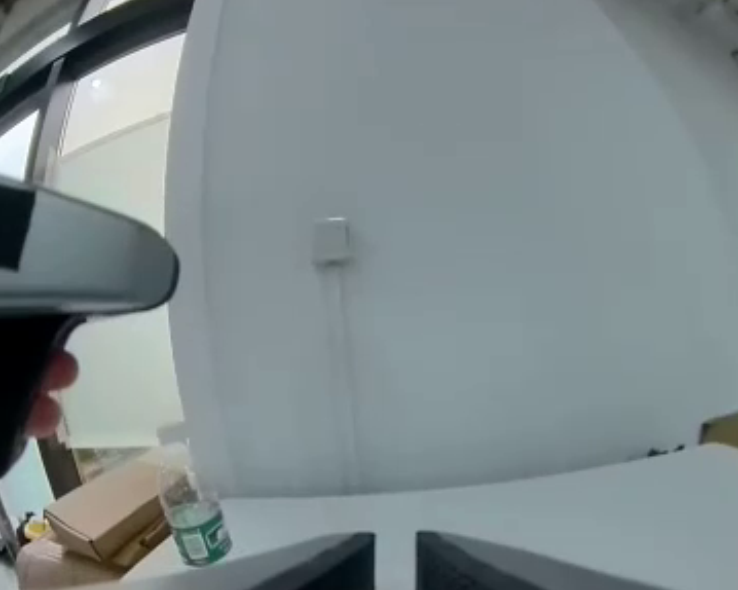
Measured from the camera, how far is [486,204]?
0.666m

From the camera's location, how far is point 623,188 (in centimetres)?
67.4

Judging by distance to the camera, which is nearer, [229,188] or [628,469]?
[628,469]

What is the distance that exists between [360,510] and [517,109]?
37.28 inches

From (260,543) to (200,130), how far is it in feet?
2.800

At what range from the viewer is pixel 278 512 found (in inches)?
18.77

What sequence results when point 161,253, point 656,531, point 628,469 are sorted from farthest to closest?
point 628,469, point 656,531, point 161,253

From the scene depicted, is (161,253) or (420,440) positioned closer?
(161,253)

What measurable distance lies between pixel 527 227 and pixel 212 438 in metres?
0.850

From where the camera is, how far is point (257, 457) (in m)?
0.616

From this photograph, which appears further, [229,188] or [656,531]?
[229,188]

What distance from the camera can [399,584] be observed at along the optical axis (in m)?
0.269

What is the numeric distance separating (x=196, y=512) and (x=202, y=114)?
808 millimetres

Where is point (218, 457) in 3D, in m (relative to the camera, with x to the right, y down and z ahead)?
(-0.350, 0.348, 0.604)

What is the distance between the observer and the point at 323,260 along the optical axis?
0.645m

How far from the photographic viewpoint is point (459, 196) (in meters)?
0.668

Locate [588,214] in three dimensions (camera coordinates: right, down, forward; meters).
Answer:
(0.520, -0.220, 0.665)

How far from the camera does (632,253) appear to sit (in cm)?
65.4

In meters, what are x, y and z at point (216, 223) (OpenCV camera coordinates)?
(-0.329, -0.166, 0.667)

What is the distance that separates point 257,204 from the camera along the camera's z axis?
0.670 meters

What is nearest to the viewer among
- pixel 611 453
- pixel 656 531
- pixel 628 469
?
pixel 656 531

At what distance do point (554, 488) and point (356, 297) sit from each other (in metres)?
0.537

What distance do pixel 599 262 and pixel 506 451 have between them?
0.508 meters
